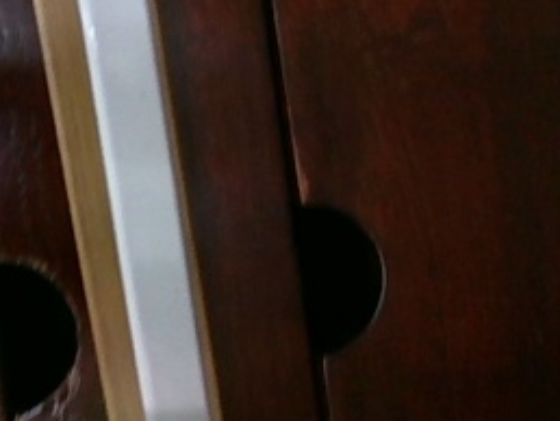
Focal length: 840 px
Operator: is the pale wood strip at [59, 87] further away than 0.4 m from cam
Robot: no
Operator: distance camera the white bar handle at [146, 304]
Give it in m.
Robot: 0.182
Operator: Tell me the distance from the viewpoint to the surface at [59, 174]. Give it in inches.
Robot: 7.8
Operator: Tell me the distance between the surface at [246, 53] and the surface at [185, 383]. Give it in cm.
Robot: 8.0
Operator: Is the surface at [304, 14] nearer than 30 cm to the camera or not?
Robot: yes
